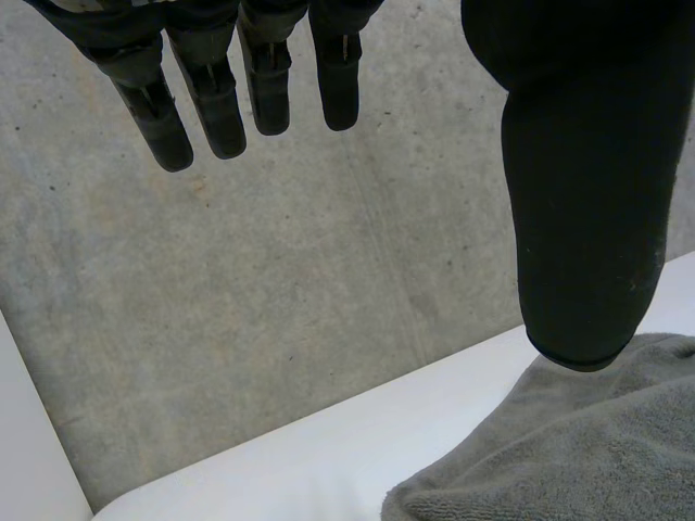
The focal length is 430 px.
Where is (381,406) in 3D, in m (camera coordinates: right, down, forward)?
(0.051, 0.219, 0.654)

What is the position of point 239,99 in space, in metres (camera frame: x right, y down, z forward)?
(-0.169, -0.256, 0.659)

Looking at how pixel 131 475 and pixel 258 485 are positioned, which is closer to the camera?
pixel 258 485

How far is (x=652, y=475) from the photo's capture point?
251mm

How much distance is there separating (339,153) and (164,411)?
0.496 meters

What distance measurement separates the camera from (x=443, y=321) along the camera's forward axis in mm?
743

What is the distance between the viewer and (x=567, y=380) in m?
0.498

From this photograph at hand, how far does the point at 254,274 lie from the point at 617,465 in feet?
1.746

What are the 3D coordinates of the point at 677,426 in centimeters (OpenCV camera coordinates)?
(22.6, 11.2, 29.1)

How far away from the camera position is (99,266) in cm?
63.5

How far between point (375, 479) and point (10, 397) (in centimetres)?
49.1

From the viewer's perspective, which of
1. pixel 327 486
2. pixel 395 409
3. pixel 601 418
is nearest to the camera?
pixel 601 418

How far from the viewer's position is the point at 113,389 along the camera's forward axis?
649 mm

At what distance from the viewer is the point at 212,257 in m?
0.665

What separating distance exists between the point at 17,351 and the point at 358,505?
533mm

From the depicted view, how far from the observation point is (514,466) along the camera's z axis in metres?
0.320

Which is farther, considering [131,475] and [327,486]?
[131,475]

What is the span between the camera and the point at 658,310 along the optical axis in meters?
0.662

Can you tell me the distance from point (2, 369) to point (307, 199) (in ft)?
1.595

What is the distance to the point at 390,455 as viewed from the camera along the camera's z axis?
52.8 centimetres

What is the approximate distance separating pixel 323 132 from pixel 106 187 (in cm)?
33.8

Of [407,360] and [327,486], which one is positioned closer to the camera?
[327,486]

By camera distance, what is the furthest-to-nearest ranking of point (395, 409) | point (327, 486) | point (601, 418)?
point (395, 409) > point (327, 486) > point (601, 418)
